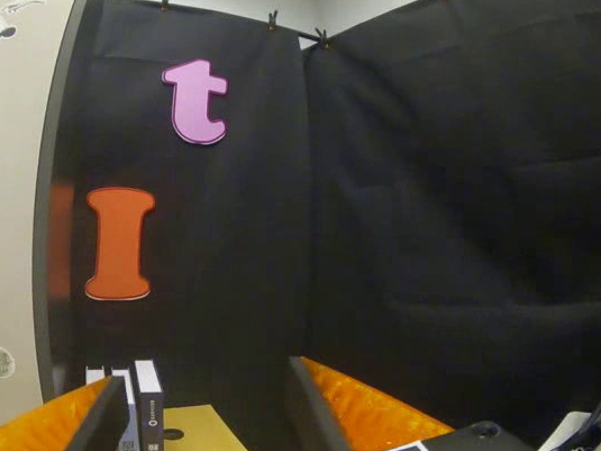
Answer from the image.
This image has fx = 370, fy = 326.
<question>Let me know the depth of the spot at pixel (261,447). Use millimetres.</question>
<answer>975 millimetres</answer>
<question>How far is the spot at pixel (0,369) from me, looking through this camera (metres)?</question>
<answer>0.264 metres</answer>
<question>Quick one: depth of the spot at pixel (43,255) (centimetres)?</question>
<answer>30.1 centimetres</answer>
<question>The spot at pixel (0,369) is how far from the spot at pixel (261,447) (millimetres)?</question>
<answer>985 millimetres</answer>
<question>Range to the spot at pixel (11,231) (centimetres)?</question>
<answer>28.2 centimetres</answer>
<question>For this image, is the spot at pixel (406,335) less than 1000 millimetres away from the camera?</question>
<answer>yes</answer>
